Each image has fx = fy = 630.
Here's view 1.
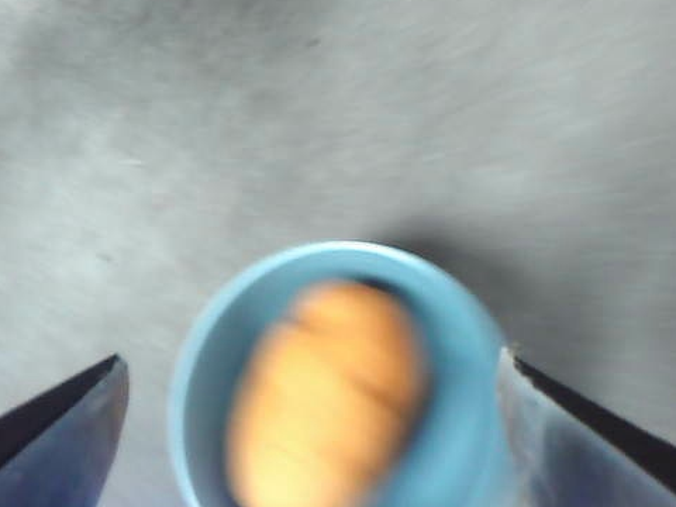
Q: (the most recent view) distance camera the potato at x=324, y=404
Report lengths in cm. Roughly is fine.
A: 22
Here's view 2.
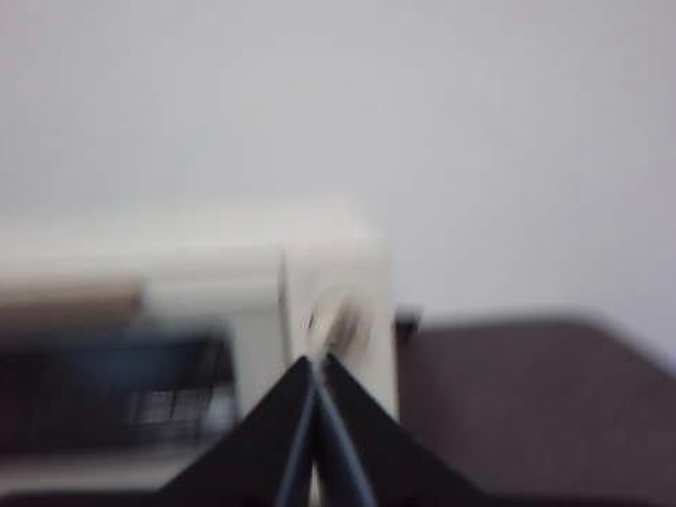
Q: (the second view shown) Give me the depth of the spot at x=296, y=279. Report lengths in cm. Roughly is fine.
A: 37
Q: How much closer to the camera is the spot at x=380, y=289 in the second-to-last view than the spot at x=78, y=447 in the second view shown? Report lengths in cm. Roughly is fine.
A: 15
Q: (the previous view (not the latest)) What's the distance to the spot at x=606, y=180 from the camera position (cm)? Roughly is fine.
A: 26
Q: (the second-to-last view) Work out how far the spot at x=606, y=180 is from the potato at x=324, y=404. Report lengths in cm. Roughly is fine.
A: 15
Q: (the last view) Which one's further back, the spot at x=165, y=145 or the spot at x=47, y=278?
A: spot at x=165, y=145
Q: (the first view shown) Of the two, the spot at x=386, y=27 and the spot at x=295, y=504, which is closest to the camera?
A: spot at x=295, y=504
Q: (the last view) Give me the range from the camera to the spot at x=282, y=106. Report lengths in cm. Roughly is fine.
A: 73
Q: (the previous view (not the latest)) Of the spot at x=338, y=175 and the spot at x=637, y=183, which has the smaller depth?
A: spot at x=637, y=183
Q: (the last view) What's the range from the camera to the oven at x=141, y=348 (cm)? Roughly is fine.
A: 38
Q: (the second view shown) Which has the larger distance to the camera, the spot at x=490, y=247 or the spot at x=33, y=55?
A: spot at x=490, y=247
